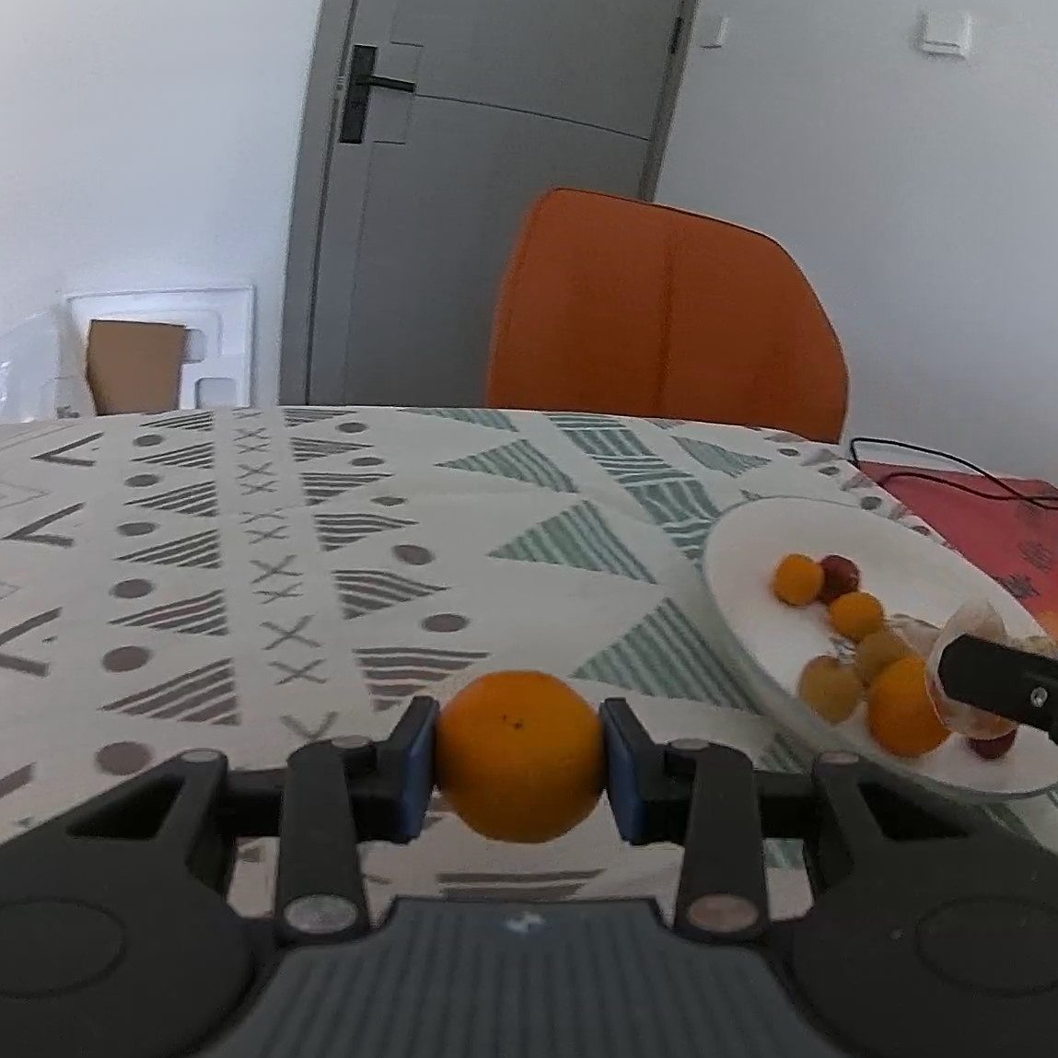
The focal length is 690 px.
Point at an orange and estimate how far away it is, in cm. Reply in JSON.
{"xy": [517, 749], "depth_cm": 12.3}
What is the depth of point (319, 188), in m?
1.307
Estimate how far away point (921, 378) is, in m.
0.921
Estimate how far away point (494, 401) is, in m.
0.639
